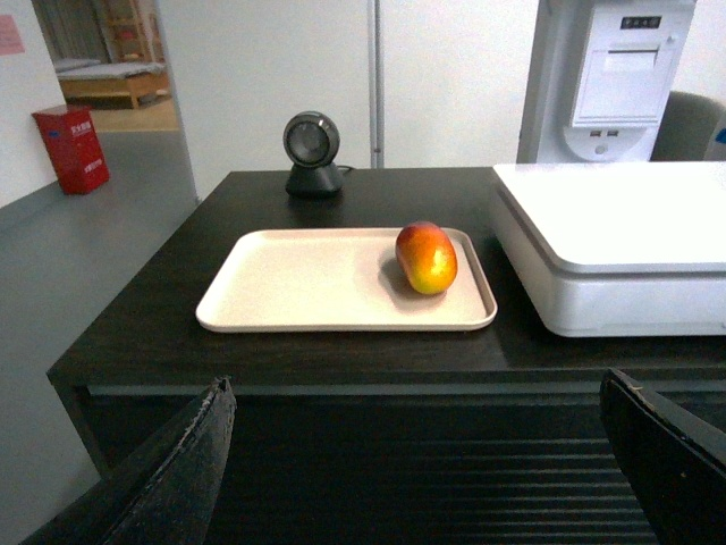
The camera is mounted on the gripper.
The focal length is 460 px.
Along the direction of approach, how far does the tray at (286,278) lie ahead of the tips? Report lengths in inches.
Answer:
15.1 in
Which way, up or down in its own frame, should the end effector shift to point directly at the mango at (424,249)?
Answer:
Down
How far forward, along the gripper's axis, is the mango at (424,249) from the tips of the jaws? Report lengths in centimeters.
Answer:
35.0 cm
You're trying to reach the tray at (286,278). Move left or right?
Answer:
Left
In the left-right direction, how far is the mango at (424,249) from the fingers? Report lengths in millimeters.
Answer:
45 mm right
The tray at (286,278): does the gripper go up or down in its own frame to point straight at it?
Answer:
Down
